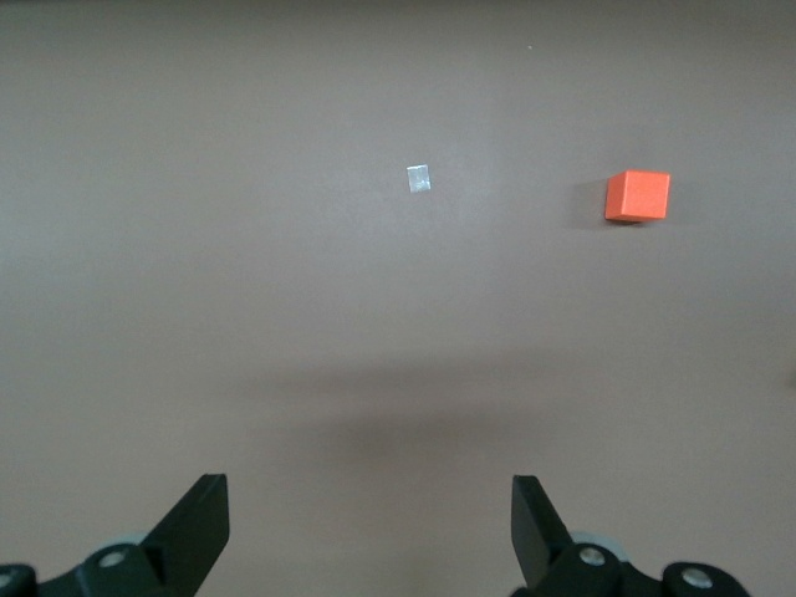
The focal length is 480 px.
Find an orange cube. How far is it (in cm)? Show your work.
Location: (638, 197)
Opposite edges: (605, 195), (668, 195)
Apparent span = 668 - 605 = 63 px
Physical span ≈ 6.6 cm
Distance = focal length × physical span / apparent span = 480 × 6.6 / 63 = 50.3 cm
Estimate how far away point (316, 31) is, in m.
0.553
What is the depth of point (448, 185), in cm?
56.8
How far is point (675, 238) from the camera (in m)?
0.569
